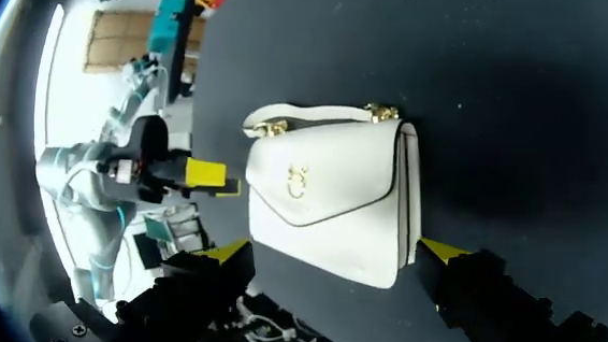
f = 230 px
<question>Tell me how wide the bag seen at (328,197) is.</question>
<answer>~5.3 in.</answer>
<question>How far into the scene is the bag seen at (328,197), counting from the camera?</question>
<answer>~7.3 in.</answer>
